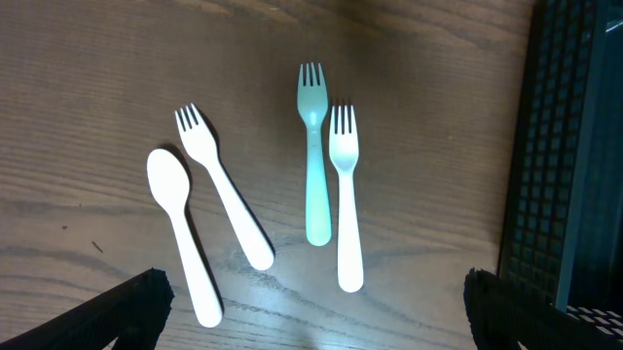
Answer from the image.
Query: If a reach ended at the white fork at column 198, row 139 instead of the mint fork at column 312, row 87, which way must the arm go to fix it, left or right?
Result: Right
Query: Suppose the mint fork at column 312, row 87 is moved to where the white fork at column 198, row 139 now sits. Which way does it go in the image, left or right?
Result: Left
